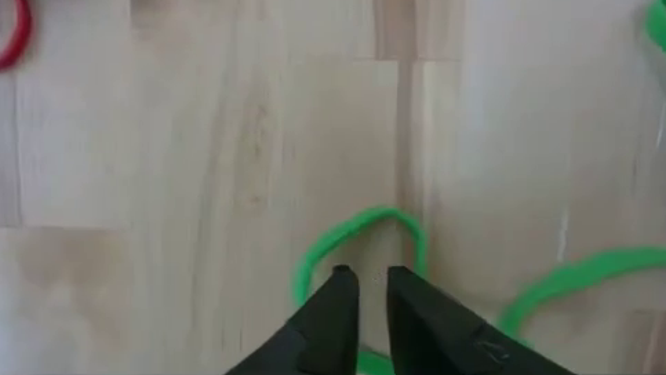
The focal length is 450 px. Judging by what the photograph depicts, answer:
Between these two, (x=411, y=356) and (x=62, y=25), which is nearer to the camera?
(x=411, y=356)

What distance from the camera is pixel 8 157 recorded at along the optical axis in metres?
0.122

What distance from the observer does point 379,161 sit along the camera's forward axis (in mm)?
118

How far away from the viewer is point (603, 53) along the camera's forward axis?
0.115 meters

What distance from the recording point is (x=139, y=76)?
0.393ft

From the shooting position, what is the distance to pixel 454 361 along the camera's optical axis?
2.39 inches

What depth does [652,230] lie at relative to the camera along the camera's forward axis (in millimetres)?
116

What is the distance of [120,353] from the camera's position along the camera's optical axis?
0.123m

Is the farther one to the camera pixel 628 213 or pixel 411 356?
pixel 628 213

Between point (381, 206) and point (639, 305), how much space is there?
74mm

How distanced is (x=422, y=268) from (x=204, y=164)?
65 millimetres

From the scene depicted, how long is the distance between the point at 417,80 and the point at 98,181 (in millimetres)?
90

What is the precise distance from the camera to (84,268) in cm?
12.3

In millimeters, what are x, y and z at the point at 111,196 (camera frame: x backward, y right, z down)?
(-121, -61, 3)

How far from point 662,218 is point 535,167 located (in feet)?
0.118

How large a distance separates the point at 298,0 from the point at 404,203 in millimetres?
59

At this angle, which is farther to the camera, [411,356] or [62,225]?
[62,225]

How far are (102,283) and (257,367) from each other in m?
0.083

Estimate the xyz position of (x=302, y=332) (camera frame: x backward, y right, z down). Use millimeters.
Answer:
(-70, -5, 23)

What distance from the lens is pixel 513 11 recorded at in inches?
4.54

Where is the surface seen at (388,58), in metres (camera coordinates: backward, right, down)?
(-0.117, 0.014, -0.033)
